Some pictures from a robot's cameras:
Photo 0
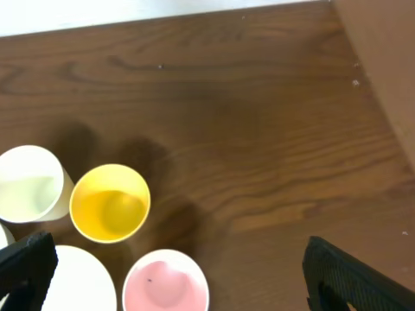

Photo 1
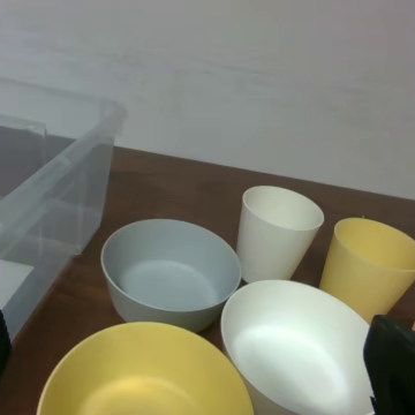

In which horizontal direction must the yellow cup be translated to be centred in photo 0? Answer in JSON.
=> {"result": "right"}
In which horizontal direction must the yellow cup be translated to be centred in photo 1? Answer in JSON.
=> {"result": "left"}
